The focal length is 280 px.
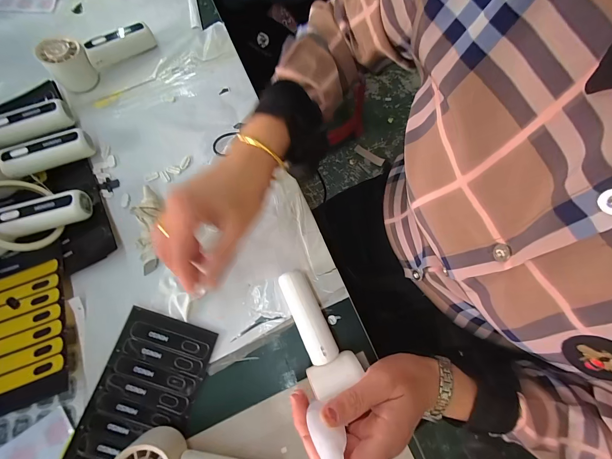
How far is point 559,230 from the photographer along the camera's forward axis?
160 millimetres

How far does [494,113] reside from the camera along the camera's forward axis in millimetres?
180

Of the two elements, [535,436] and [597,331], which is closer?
[597,331]

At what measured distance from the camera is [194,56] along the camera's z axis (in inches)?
18.10

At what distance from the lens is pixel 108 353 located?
32.8 cm

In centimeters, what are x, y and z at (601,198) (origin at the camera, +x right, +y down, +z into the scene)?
(14.8, -1.6, 14.2)

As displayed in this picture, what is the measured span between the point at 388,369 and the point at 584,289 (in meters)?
0.158

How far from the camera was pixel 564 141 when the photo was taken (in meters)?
0.155

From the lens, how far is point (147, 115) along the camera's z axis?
426mm

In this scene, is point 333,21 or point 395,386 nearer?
point 395,386

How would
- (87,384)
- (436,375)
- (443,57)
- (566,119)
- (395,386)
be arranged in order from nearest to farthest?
(566,119) < (443,57) < (395,386) < (436,375) < (87,384)

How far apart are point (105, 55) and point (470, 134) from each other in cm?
52.1

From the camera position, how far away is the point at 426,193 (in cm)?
23.3

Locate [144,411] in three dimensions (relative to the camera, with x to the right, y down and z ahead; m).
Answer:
(-0.176, 0.199, 0.309)

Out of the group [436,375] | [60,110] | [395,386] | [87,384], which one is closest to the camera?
[395,386]

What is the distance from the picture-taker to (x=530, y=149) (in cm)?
17.2

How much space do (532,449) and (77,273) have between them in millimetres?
516

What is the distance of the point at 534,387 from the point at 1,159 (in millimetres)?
658

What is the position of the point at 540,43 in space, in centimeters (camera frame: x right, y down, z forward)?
(12.6, -10.0, 15.3)

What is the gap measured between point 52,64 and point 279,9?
457mm

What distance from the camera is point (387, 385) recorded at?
0.246m

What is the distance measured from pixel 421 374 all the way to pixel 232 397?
20.2cm

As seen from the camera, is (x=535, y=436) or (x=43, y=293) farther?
(x=43, y=293)
